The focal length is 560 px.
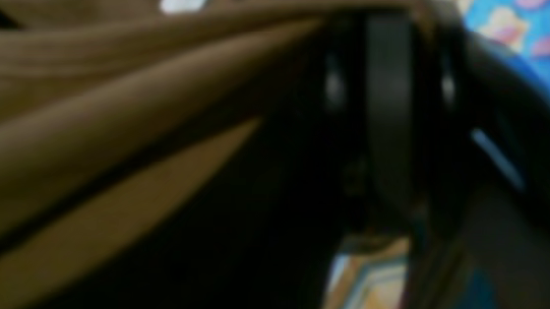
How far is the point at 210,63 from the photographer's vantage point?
13.1cm

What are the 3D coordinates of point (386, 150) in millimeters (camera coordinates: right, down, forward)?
(19, 0, 92)

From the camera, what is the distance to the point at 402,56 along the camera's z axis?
0.089 m

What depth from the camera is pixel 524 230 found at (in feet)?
0.224

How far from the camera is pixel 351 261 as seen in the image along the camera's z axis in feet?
0.464

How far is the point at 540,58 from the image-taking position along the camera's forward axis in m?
0.124

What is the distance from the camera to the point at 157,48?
136 millimetres

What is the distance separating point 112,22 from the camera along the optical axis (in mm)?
143

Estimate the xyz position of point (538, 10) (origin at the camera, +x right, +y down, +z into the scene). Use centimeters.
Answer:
(6.4, -3.5, 12.5)

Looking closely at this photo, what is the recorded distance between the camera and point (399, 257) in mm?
137

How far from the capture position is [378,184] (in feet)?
0.316
